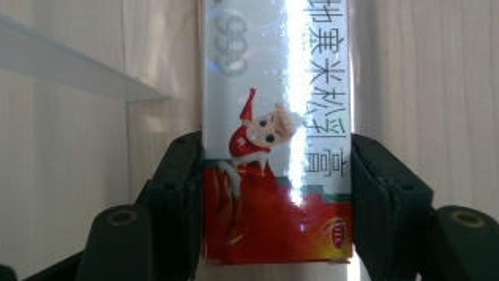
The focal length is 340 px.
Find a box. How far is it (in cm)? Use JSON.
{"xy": [273, 22], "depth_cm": 9.3}
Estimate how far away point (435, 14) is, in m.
0.117
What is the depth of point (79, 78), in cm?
12.4
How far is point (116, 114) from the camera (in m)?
0.123
